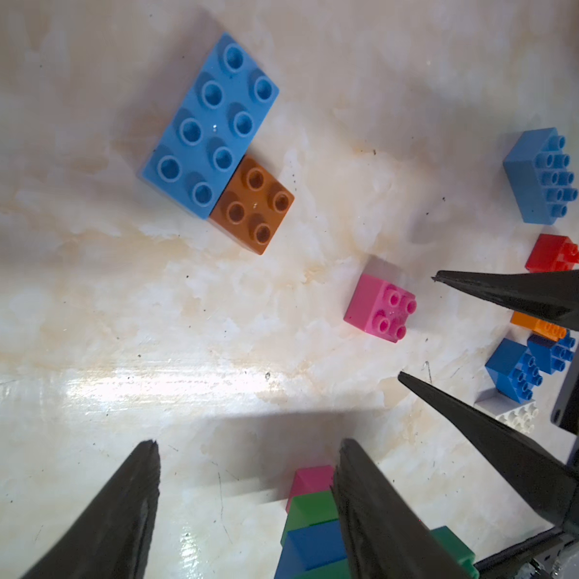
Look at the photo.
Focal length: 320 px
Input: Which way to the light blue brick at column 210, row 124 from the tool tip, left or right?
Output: left
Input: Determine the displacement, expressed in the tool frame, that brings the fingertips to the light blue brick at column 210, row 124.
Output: Left by 1.3 centimeters, then up by 8.1 centimeters, then forward by 8.1 centimeters.
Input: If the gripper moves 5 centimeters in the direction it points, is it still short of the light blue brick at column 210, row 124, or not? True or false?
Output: True.
